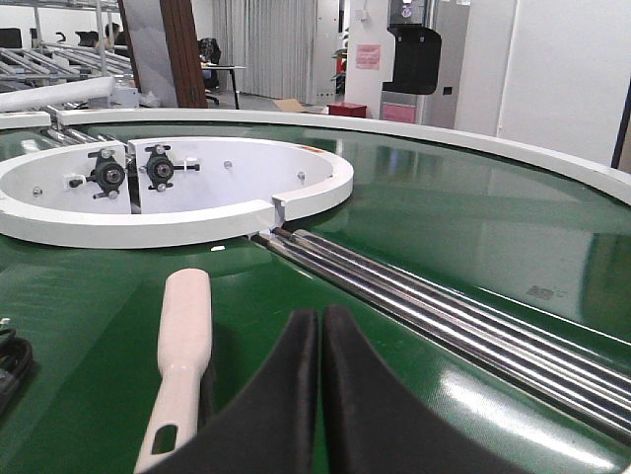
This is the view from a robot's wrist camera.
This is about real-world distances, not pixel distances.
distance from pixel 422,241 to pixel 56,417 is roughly 0.50 m
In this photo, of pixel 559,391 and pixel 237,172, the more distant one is pixel 237,172.
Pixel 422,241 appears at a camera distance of 0.70 m.
